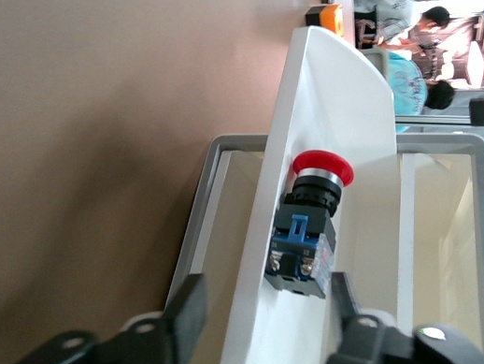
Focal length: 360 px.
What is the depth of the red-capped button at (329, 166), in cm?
22.0
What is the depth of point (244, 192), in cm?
45.3
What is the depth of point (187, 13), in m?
0.36
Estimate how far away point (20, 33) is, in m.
0.21
